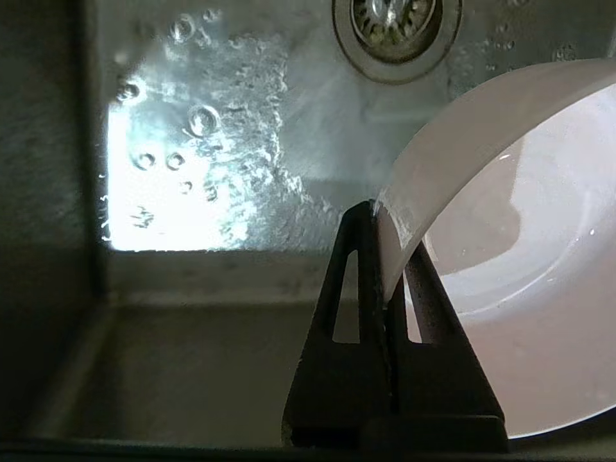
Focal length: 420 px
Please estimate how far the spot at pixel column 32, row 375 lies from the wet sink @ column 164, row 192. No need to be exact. 17 cm
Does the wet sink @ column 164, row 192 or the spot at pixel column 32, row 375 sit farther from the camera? the wet sink @ column 164, row 192
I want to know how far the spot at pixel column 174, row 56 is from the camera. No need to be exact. 33 cm
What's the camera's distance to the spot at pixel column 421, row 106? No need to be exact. 39 cm
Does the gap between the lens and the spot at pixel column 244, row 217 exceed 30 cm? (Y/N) Y
